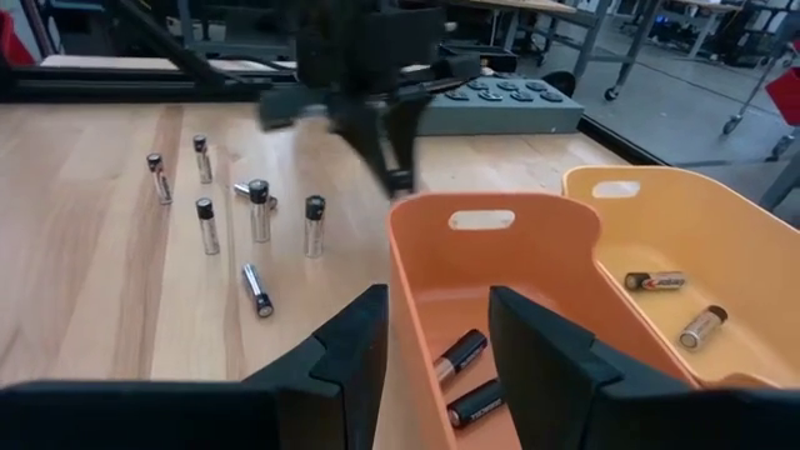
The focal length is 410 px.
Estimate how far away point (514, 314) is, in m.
0.086
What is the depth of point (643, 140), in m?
2.851
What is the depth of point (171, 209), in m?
0.333
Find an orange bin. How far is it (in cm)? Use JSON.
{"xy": [476, 241], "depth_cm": 27.5}
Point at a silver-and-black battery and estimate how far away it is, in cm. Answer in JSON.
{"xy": [204, 205], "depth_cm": 27.7}
